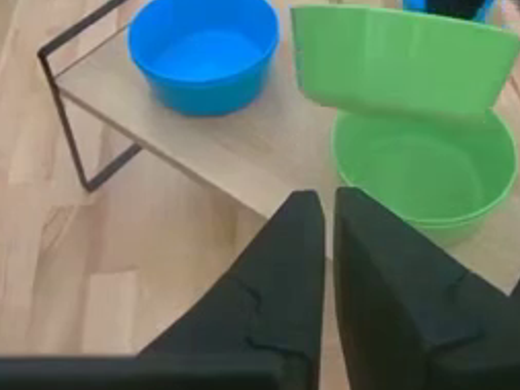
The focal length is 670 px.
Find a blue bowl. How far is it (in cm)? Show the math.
Pixel: (204, 29)
Edge pixels: (130, 49), (274, 49)
Size in the image = 274 - 130 = 144 px
Actual size: about 11.6 cm
Distance from the camera = focal length * actual size / size in the image = 670 * 11.6 / 144 = 54.0 cm
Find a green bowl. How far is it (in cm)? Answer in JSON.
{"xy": [432, 169], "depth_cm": 46.5}
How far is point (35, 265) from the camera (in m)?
0.610
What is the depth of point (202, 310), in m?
0.065
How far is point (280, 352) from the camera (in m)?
0.058
